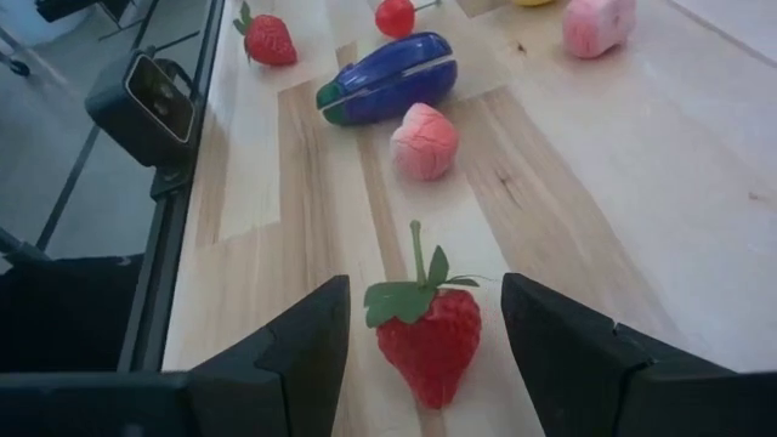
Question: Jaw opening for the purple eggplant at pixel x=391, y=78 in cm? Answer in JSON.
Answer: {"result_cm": 3.3}

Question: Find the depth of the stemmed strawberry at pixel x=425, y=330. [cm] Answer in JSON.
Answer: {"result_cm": 10.7}

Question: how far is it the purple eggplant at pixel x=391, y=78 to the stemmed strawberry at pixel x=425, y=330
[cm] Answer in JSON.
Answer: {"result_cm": 12.7}

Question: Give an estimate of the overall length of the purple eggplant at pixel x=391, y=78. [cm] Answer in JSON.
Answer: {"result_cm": 7.1}

